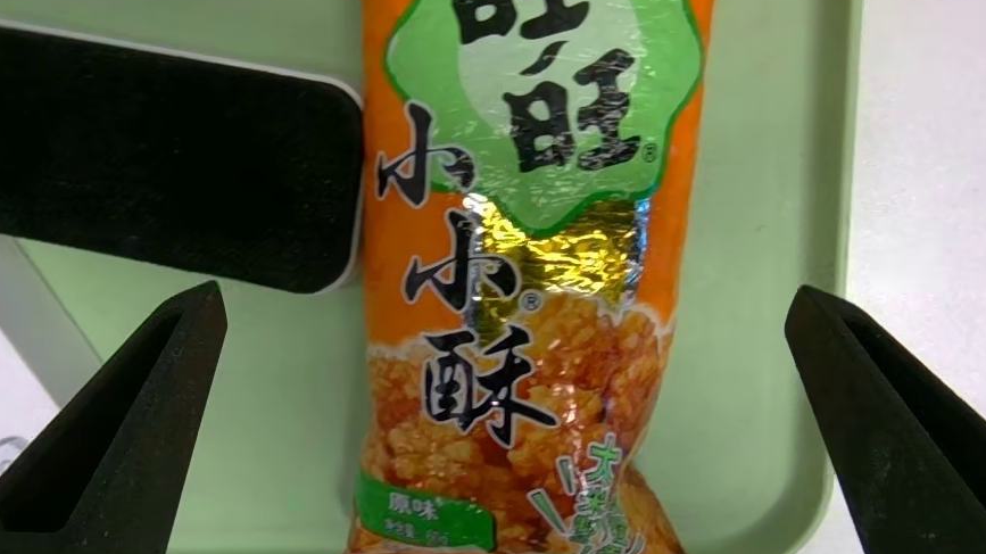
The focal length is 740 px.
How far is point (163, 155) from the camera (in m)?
0.188
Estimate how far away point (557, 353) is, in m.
0.171
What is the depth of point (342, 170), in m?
0.184
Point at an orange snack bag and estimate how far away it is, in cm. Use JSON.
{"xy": [537, 26], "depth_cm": 15.9}
